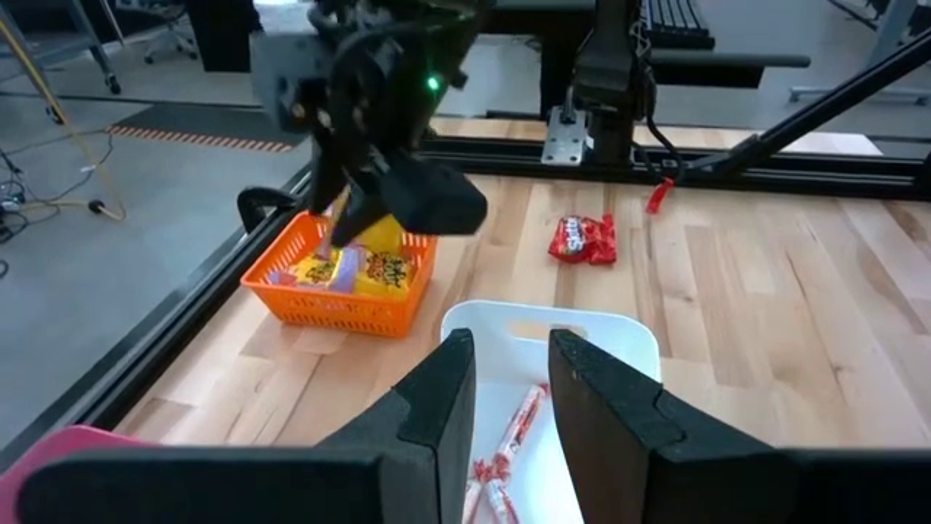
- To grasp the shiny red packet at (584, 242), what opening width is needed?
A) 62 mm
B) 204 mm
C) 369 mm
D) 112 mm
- A)
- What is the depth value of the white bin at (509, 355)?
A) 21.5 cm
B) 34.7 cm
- B)
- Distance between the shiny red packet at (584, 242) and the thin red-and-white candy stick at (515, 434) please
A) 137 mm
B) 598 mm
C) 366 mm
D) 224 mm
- D)
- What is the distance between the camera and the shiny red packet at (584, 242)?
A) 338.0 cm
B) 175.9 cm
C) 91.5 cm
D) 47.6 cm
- D)
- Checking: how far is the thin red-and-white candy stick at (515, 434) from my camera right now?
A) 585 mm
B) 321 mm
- B)
